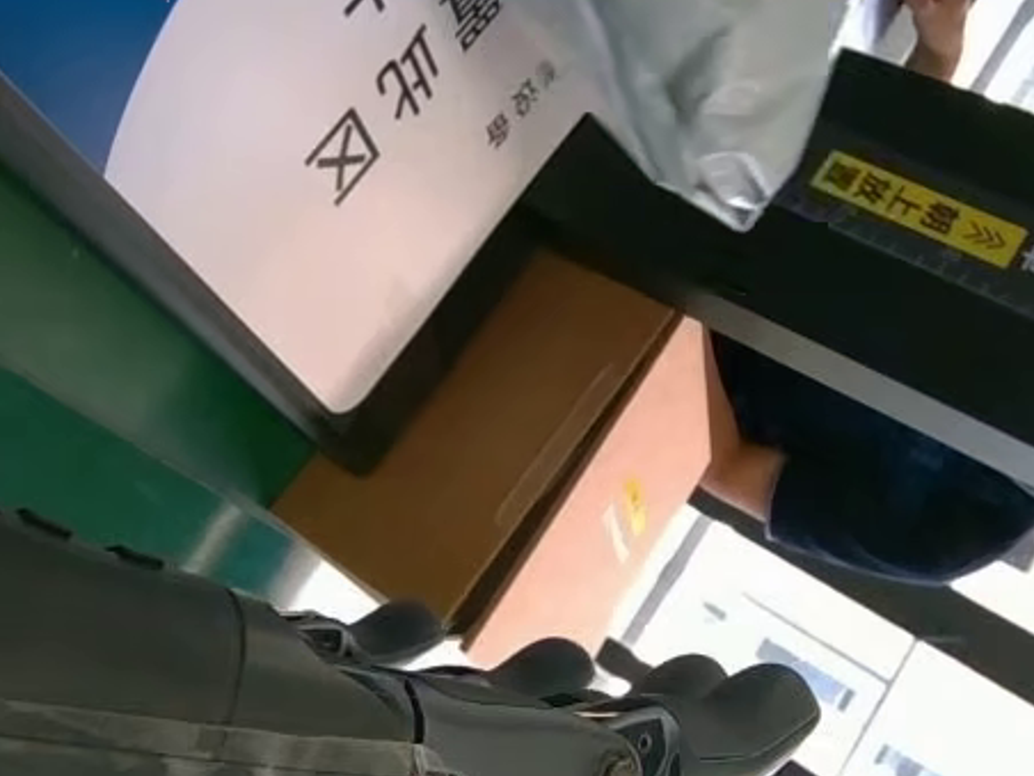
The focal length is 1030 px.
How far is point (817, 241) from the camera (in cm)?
43.4
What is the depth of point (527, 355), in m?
0.48
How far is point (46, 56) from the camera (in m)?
0.25
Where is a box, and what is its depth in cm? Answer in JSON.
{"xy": [428, 525], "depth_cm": 45.5}
